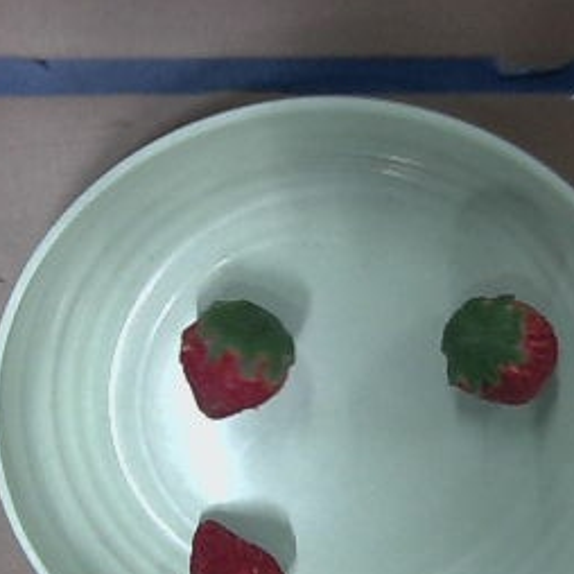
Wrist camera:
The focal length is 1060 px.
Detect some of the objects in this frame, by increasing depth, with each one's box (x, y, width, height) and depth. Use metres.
- red strawberry: [179, 298, 115, 120]; 0.290 m
- red strawberry: [441, 294, 117, 111]; 0.292 m

